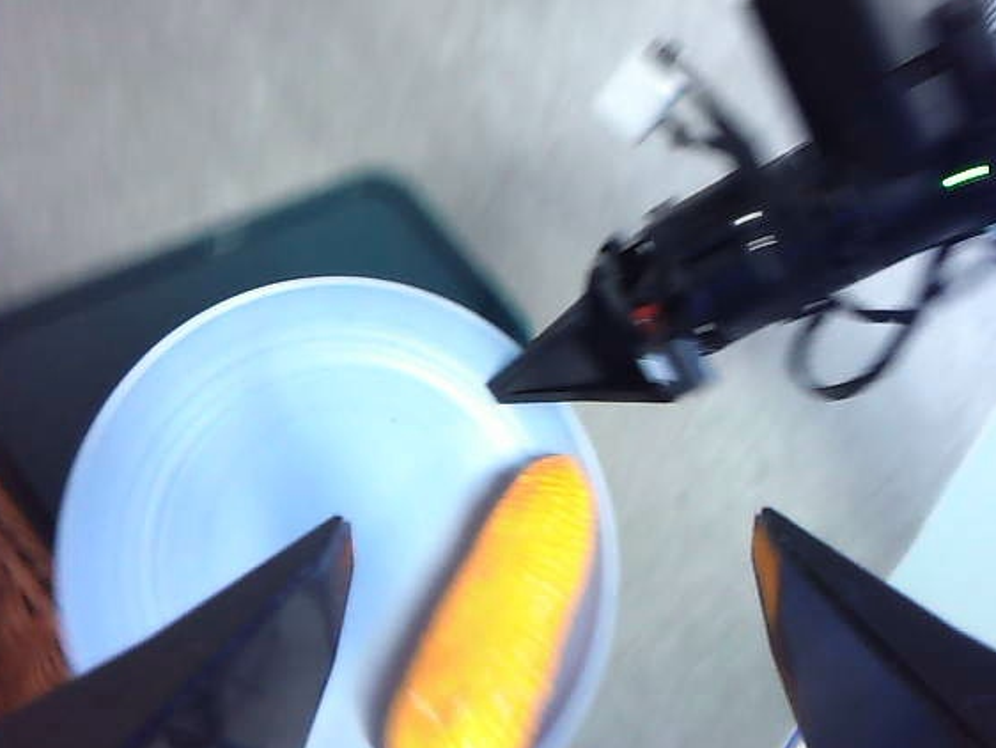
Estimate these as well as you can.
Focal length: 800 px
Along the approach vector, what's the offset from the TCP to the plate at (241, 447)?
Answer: 162 mm.
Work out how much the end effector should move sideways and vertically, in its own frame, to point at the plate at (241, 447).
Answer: Left: 118 mm / down: 71 mm.
